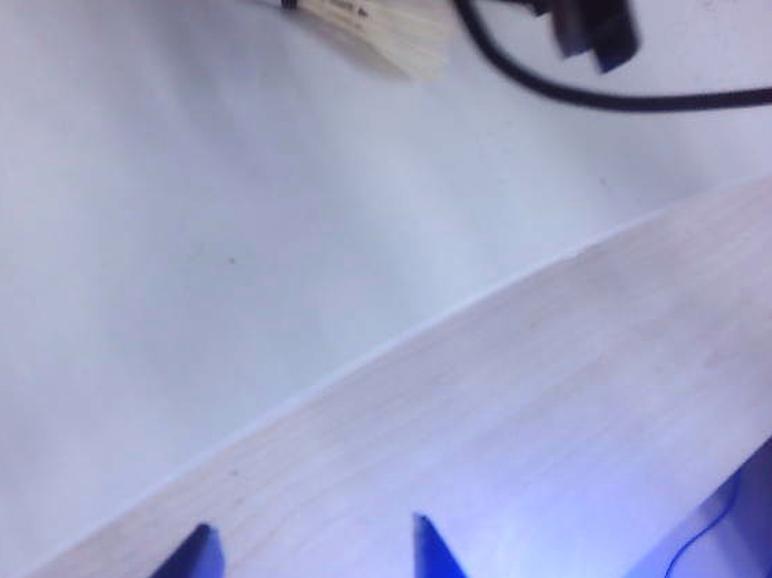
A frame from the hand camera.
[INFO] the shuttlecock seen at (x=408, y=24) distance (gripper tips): 24.6 cm
